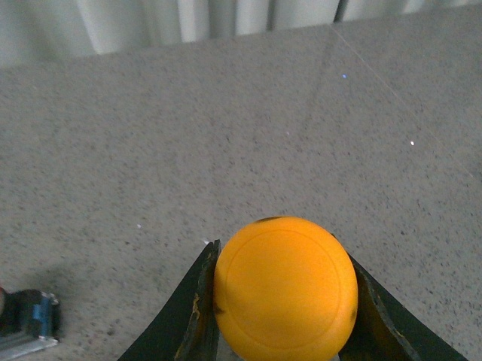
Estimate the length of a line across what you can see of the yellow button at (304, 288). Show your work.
Real span ≈ 3.6 cm
Edges: (214, 288), (356, 288)
Span in the image = 356 − 214 = 142 px
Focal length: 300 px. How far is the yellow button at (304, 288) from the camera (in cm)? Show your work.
Depth = focal length × real span / span in the image = 300 × 3.6 / 142 = 7.6 cm
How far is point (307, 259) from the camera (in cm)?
7.7
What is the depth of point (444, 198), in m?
0.28
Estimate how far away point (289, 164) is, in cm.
29.6
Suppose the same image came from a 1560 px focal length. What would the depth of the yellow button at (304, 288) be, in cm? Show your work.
Depth = focal length × real span / span in the image = 1560 × 3.6 / 142 = 39.5 cm
